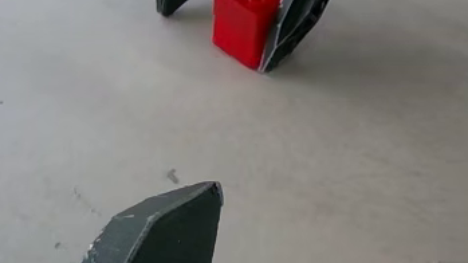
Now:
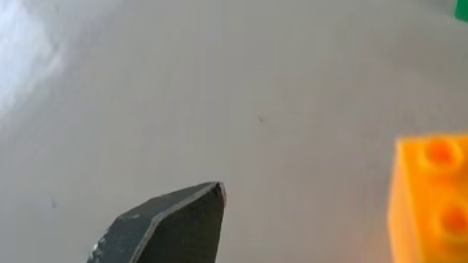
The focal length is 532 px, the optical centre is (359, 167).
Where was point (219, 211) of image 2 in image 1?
on the gripper
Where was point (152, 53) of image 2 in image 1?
out of view
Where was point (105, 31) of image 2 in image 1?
out of view
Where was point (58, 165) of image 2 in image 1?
out of view
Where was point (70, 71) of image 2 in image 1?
out of view
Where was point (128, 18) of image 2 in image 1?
out of view
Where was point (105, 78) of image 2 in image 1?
out of view
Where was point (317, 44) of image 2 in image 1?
out of view
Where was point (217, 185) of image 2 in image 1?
on the gripper
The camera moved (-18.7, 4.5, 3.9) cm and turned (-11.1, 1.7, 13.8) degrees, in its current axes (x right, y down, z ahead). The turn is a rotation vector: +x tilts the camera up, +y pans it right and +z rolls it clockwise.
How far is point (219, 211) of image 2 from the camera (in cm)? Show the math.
Match in image 1: it moves with the camera, so can't triangulate
Estimated depth ≈ 10.1 cm
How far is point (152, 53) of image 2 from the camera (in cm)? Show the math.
Match in image 1: out of view, so can't triangulate
Estimated depth ≈ 17.5 cm
